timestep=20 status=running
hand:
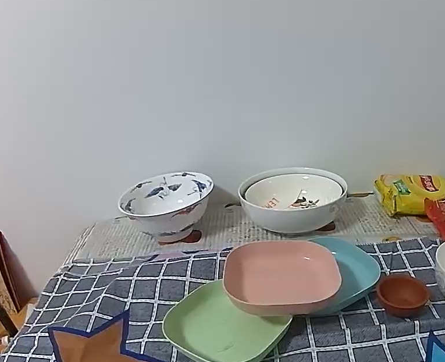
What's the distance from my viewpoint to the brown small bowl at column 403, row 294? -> 407 mm, roughly.
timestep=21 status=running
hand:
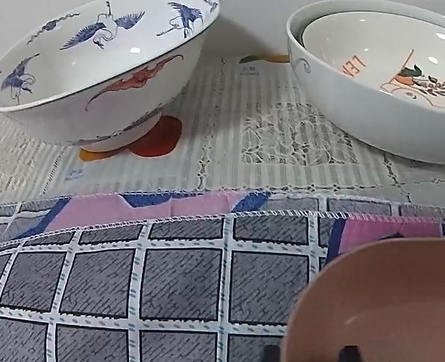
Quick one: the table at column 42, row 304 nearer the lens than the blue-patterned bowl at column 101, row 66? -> yes
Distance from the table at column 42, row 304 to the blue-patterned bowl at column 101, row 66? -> Just about 221 mm.
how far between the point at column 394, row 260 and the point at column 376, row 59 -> Around 237 mm, point to point.
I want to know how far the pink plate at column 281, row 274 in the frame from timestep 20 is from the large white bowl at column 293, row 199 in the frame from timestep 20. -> approx 269 mm
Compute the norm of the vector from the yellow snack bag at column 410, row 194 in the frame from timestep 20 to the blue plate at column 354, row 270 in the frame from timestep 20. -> Just about 228 mm.
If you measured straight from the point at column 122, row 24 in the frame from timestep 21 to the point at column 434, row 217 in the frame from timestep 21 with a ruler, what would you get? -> Close to 301 mm.
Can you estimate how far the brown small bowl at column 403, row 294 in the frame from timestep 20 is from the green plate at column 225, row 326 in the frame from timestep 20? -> roughly 239 mm
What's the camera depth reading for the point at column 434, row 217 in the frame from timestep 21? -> About 176 mm.
